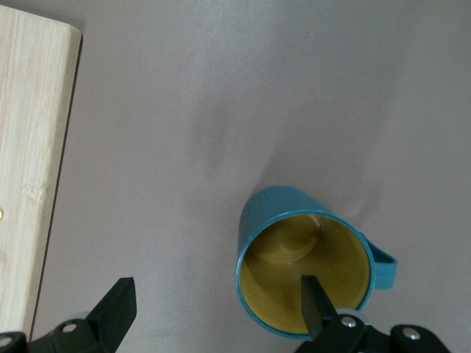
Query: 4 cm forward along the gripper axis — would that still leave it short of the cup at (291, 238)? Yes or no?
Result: yes
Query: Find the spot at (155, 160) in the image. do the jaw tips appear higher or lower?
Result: In the image, the jaw tips appear lower than the spot at (155, 160).
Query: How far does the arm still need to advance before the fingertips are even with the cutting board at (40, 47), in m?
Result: Roughly 0.077 m.
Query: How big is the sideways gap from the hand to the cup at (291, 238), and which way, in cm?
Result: Estimate: 6.1 cm to the right.
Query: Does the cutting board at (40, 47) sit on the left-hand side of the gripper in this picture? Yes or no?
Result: yes
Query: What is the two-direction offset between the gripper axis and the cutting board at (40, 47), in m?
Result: It's 0.143 m to the left and 0.154 m up in the gripper's frame.
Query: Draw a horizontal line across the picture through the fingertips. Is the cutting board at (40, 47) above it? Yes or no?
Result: Yes.
